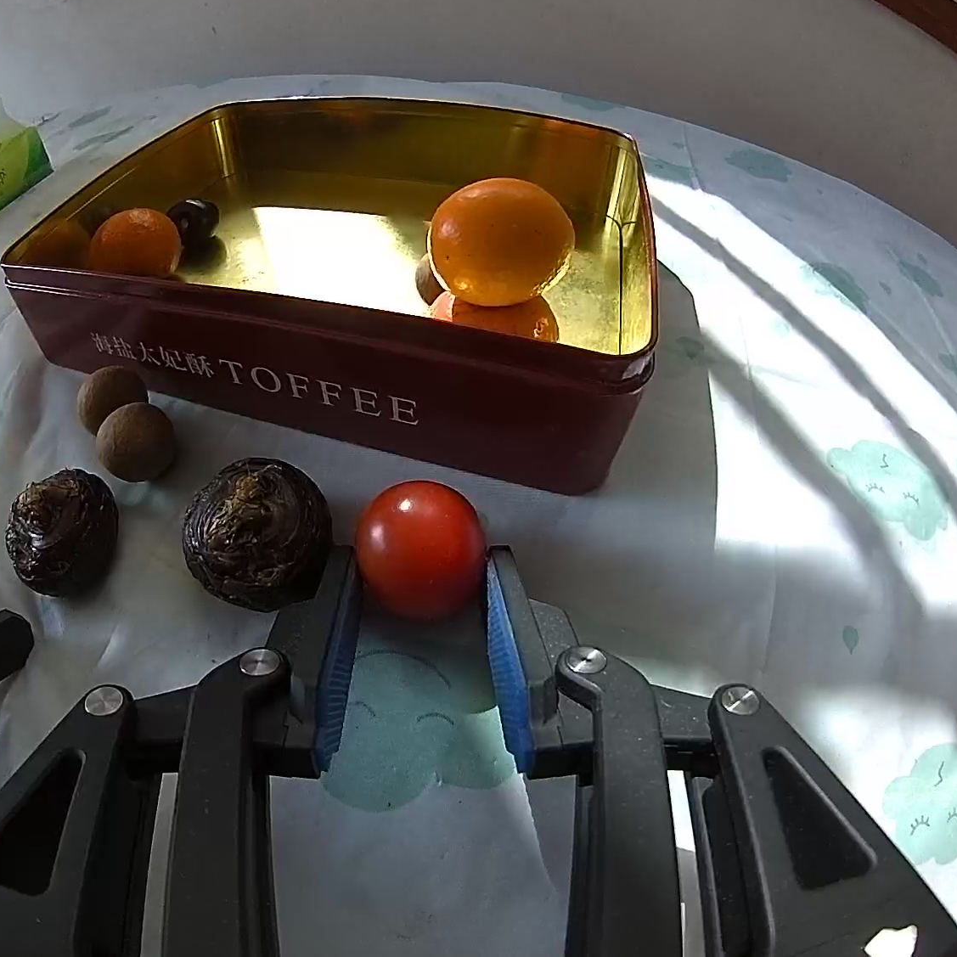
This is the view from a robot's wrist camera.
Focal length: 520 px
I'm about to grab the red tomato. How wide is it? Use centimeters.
approx. 2.8 cm
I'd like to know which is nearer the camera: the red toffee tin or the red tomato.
the red tomato
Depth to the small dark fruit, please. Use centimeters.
approx. 21.7 cm
